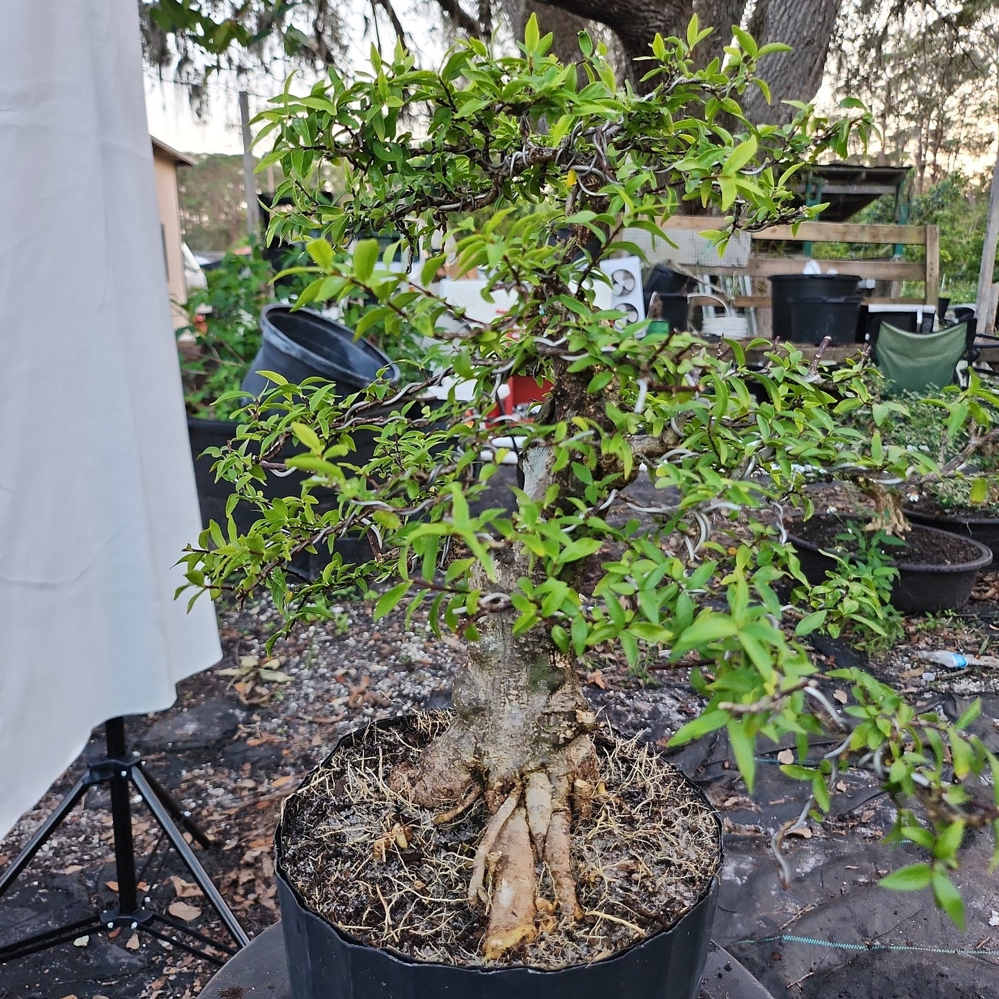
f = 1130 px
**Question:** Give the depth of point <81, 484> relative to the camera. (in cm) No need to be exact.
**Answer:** 155 centimetres

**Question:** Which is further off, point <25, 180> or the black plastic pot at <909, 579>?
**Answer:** the black plastic pot at <909, 579>

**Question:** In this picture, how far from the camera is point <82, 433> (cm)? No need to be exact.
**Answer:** 153 centimetres

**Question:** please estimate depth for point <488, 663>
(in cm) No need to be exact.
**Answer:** 144 centimetres

